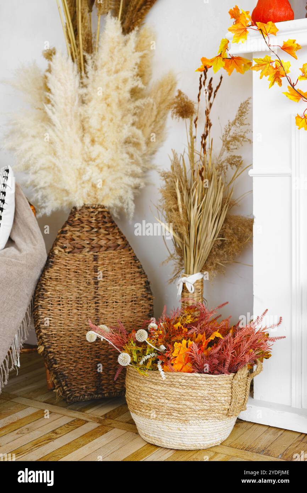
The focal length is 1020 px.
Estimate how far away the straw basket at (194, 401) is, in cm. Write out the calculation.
Opposite edges: (126, 374), (262, 370)
Real size ~ 34.4 cm
Size in the image = sqrt((262 - 126)**2 + (374 - 370)**2) = 136 px
Distance = focal length * real size / size in the image = 1020 * 34.4 / 136 = 258.0 cm
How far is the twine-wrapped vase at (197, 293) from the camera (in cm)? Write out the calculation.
Opposite edges: (203, 278), (181, 308)
Real size ~ 10.4 cm
Size in the image = sqrt((203 - 181)**2 + (308 - 278)**2) = 37 px
Distance = focal length * real size / size in the image = 1020 * 10.4 / 37 = 286.7 cm
